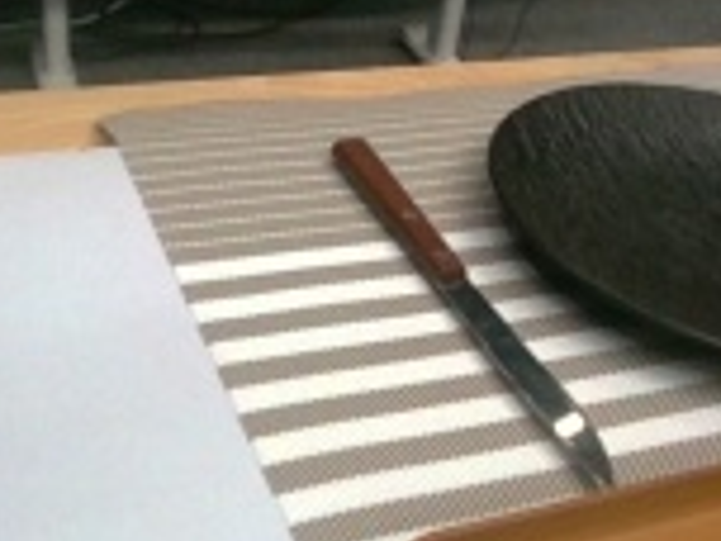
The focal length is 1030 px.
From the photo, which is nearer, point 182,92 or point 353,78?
point 182,92

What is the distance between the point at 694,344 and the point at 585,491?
95 millimetres

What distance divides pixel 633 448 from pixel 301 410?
0.105 m

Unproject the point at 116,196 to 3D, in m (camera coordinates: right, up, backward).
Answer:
(-0.099, 0.030, -0.409)

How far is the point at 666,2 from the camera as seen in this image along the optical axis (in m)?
2.550

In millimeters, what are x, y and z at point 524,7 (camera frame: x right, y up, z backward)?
(378, 615, -2411)

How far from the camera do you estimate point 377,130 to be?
483 millimetres

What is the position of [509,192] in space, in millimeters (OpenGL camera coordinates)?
(57, 31, -405)

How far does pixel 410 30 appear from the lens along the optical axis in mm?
2180

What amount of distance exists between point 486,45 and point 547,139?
1.821 metres

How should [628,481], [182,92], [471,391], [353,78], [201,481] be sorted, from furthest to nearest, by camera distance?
1. [353,78]
2. [182,92]
3. [471,391]
4. [628,481]
5. [201,481]

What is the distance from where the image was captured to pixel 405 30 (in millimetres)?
2180

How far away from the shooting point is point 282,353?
1.132 ft

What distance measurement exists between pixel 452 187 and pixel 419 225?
5.3 centimetres

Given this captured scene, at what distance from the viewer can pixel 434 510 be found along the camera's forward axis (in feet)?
0.979

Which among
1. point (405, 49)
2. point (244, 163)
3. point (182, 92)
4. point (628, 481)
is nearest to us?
point (628, 481)

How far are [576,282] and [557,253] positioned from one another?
0.082 ft

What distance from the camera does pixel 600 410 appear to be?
1.129 ft

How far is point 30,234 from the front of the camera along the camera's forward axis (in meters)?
0.378

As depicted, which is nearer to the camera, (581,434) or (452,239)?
(581,434)

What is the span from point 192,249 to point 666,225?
193 mm

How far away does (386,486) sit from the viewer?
303mm

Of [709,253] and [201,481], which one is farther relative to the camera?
[709,253]
